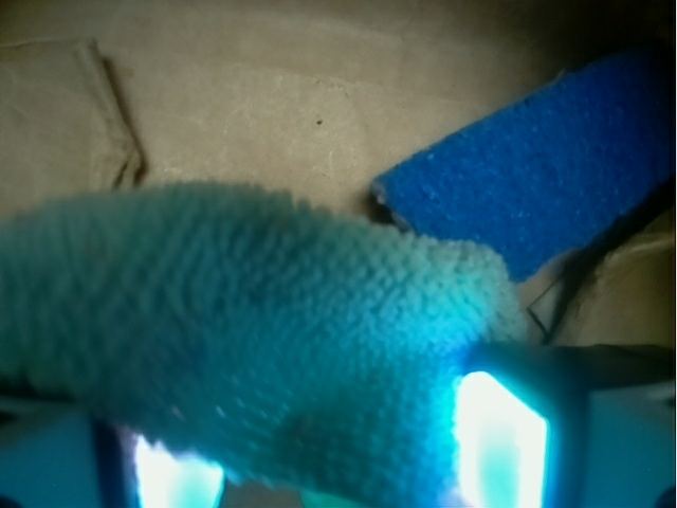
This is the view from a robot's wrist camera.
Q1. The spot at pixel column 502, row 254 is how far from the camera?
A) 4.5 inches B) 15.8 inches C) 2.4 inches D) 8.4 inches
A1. C

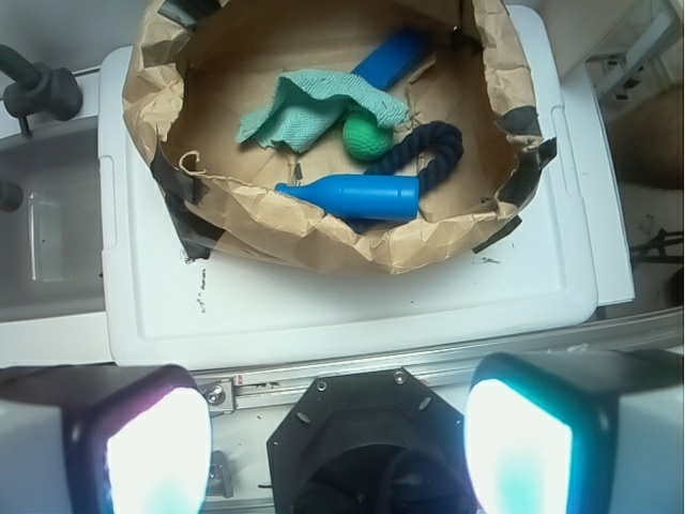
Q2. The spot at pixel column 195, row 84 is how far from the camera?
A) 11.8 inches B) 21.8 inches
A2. A

